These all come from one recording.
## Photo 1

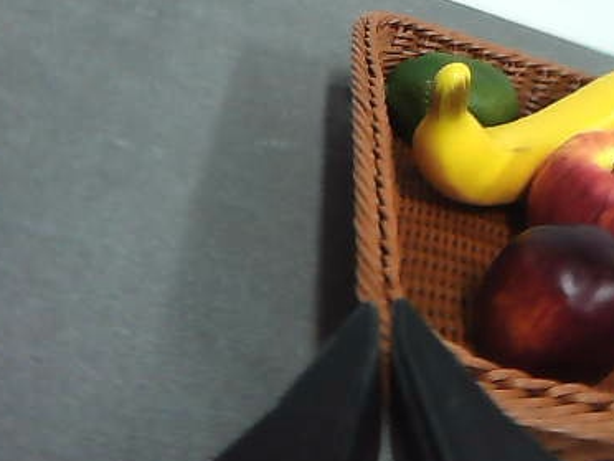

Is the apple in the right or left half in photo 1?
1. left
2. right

2.

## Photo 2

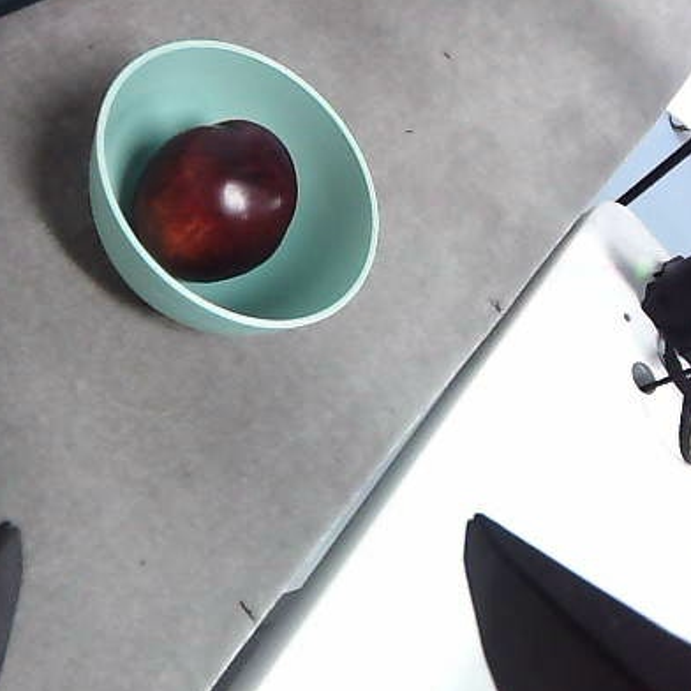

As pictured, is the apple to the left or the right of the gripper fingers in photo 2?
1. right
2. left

2.

